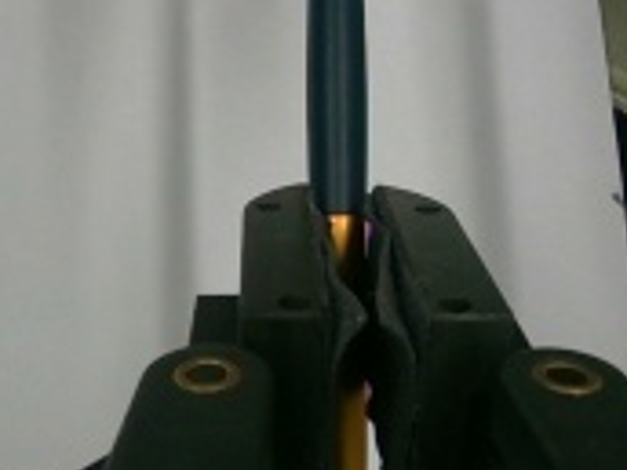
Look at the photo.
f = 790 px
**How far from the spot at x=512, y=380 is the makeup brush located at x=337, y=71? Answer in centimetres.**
4.5 centimetres

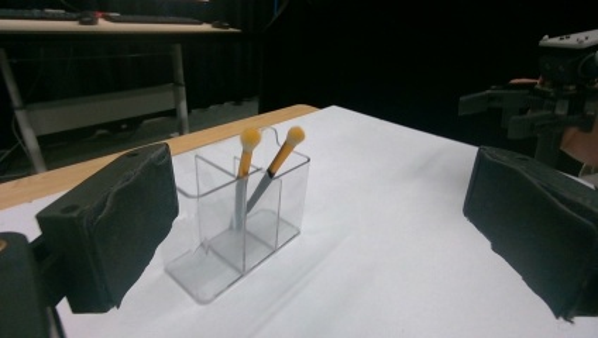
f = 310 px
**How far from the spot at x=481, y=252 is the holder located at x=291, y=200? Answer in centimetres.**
21.2 centimetres

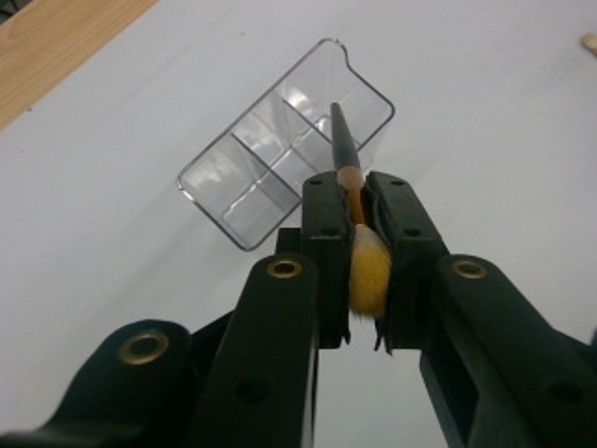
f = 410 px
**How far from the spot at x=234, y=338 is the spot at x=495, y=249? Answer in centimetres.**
30.4 centimetres

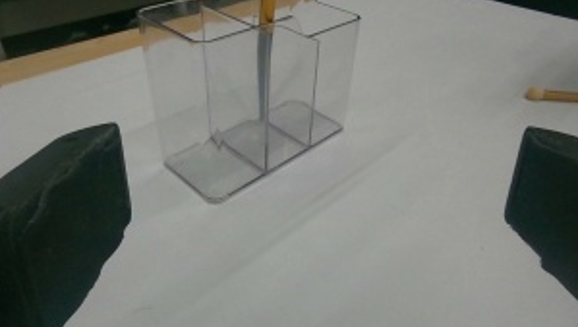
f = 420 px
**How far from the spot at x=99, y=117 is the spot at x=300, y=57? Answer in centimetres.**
17.6 centimetres

